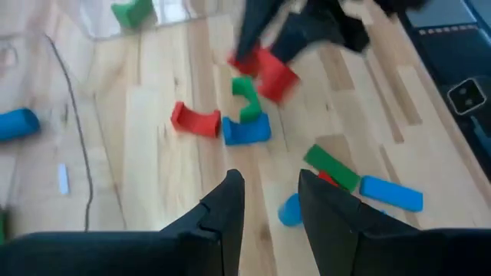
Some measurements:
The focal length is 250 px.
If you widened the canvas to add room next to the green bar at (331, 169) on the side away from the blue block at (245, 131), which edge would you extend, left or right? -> right
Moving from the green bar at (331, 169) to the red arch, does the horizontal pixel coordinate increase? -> no
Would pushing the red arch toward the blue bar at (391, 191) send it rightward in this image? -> yes
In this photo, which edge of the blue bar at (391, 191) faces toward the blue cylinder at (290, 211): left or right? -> left
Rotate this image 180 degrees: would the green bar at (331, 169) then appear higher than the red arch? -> yes
